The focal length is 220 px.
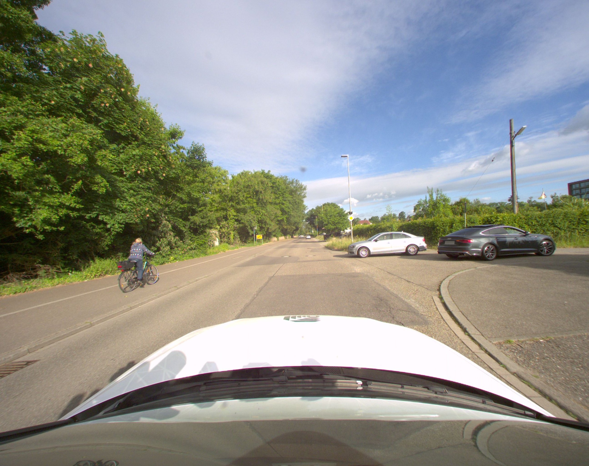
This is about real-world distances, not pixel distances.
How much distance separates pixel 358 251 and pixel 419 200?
57.0 ft

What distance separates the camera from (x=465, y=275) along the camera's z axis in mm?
6187

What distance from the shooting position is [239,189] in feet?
115

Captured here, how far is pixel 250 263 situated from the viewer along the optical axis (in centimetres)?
1338

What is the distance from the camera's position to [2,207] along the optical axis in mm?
6592

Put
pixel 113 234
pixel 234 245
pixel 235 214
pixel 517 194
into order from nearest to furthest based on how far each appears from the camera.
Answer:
pixel 113 234, pixel 517 194, pixel 234 245, pixel 235 214

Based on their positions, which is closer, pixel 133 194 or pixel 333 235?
pixel 133 194

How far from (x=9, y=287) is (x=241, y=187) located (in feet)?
94.9

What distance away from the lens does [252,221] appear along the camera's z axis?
3226cm

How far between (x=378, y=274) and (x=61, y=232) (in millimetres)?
13489

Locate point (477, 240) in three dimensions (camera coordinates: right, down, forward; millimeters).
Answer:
(6960, 343, 8588)

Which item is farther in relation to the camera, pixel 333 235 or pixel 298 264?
pixel 333 235

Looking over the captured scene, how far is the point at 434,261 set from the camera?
9241 millimetres

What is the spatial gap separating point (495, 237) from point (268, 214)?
33.3 metres

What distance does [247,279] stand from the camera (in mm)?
7751

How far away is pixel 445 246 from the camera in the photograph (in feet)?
30.2

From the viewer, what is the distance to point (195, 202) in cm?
1726

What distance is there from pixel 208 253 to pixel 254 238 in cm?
2305

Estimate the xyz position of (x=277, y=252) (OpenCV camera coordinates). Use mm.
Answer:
(-2035, 1940, 20761)

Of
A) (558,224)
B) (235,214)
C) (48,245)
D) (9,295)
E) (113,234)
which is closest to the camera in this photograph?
(9,295)

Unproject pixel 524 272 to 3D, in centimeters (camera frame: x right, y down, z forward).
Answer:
(607, 109, 592)

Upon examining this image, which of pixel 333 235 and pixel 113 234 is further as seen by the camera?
pixel 333 235

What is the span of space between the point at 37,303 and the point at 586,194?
119 feet
